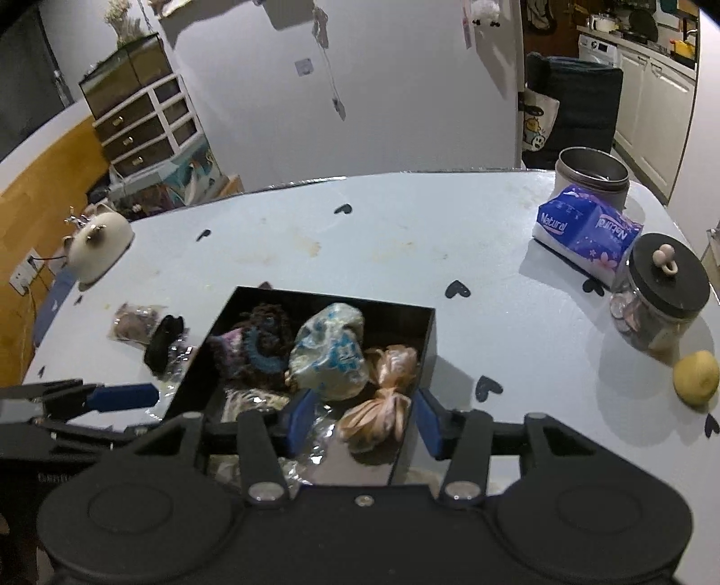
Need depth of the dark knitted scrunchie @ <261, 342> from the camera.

28.6 cm

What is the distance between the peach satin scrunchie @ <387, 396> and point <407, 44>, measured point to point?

101.0 cm

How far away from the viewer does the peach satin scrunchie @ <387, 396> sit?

25.1 cm

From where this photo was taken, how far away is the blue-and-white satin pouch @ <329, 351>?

25.2 cm

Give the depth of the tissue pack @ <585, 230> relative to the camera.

30.0 cm

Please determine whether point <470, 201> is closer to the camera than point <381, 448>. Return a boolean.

false

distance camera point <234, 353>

26.9 cm

